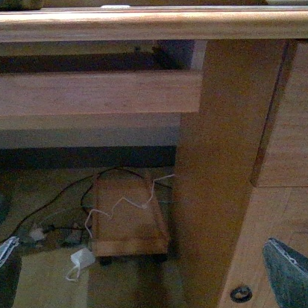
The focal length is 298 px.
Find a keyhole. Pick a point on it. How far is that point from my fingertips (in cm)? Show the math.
Where the fingertips would meet: at (139, 249), depth ≈ 10.0 cm
Keyhole: at (242, 293), depth ≈ 56.0 cm
Ahead = object depth - fingertip depth = 56.0 - 10.0 = 46.0 cm
Right of the fingertips ≈ 23.2 cm
Down from the fingertips ≈ 18.8 cm
Distance = √(ahead² + right² + down²) = √(46.0² + 23.2² + 18.8²) = 54.8 cm
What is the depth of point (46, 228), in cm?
109.9
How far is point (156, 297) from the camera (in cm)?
86.5
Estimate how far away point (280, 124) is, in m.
0.384
